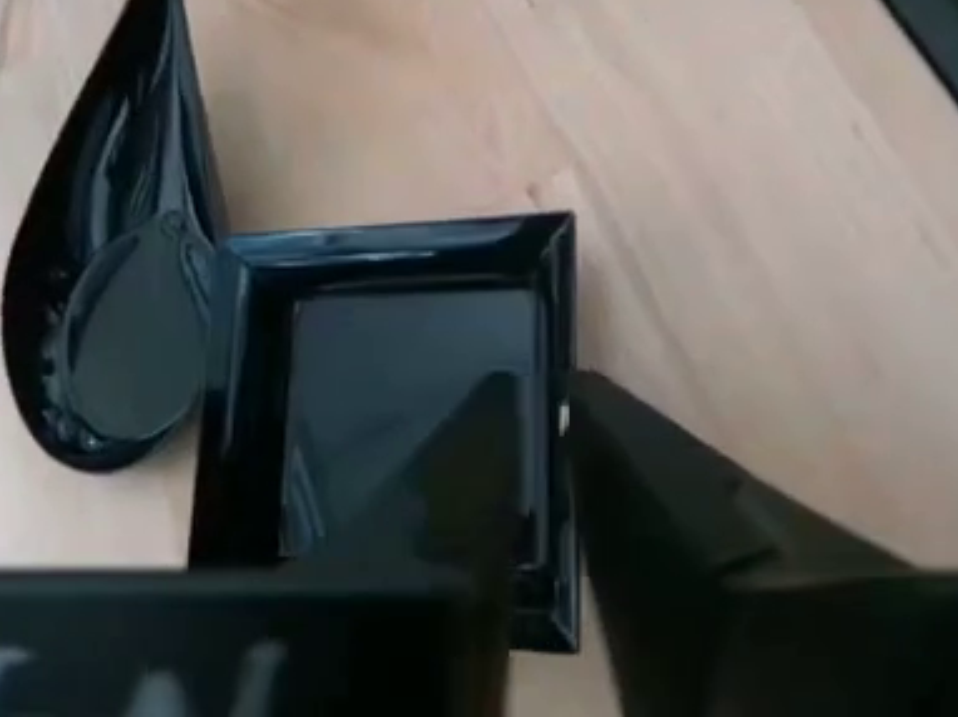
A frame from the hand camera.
Looking down the gripper's axis, how far ahead of the tips is the black teardrop plate at column 104, row 292 (m)?
Answer:
0.048 m.
Distance from the end of the fingers to the small black square plate at column 372, row 317, please. I need it in m.
Answer:
0.040 m.
how far is the black teardrop plate at column 104, row 292 off the gripper centerline, left or right (m)?
Answer:
Left: 0.082 m.
